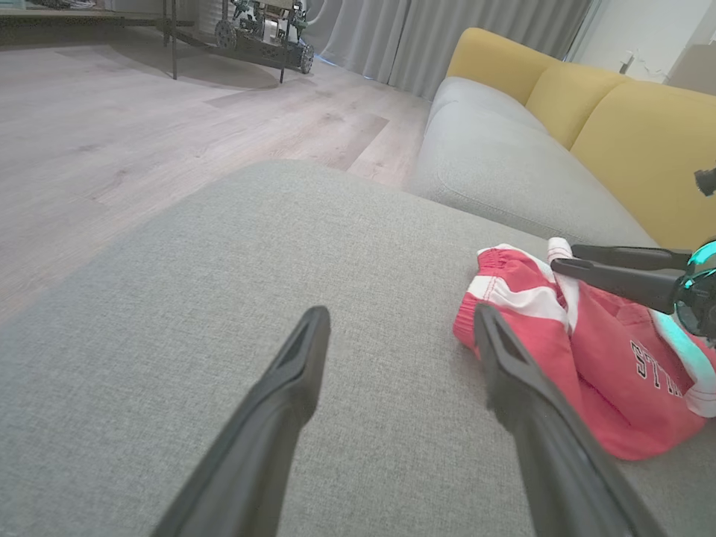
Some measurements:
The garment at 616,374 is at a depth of 219 mm.
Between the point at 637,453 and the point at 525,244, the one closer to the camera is the point at 637,453.
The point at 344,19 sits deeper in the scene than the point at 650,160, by 2528 mm.
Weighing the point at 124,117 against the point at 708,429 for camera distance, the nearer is the point at 708,429.
